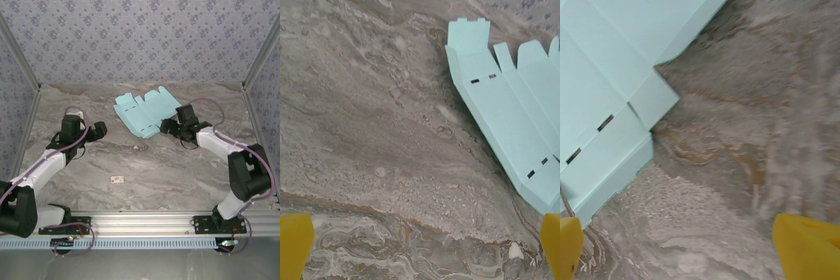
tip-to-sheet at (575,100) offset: left by 10.2 cm, up by 1.0 cm, forward by 15.8 cm
